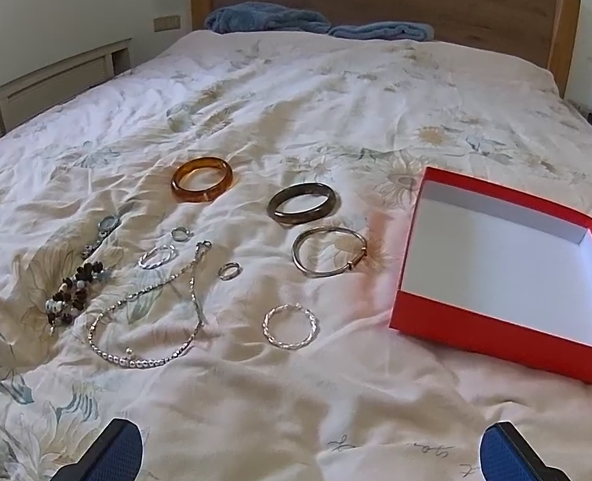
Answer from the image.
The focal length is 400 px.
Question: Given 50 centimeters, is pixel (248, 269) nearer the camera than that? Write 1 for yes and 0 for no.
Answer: 1

